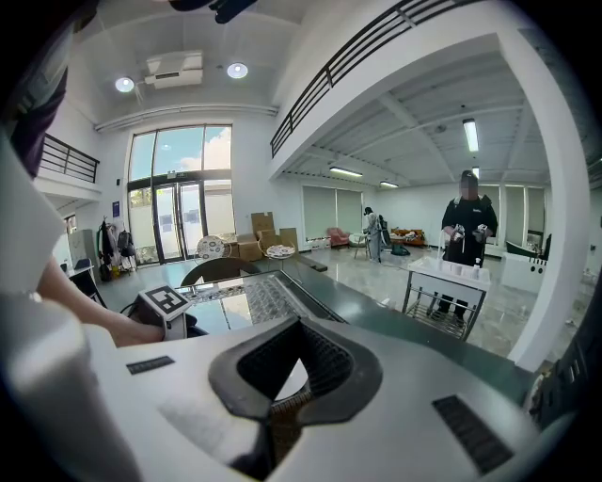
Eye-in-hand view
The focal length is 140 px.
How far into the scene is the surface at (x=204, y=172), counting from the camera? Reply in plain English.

The surface at (x=204, y=172) appears at a camera distance of 3.06 m.

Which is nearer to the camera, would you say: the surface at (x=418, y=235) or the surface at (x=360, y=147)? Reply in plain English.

Of the surface at (x=418, y=235) and the surface at (x=360, y=147), the camera is closer to the surface at (x=360, y=147).

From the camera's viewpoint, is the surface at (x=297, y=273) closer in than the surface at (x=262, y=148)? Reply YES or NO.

YES

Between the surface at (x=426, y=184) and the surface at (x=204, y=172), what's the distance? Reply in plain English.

Going straight from the surface at (x=426, y=184) to the surface at (x=204, y=172) covers 6.71 m.

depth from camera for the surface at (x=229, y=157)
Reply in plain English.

The distance from the camera to the surface at (x=229, y=157) comes out to 3.27 m.

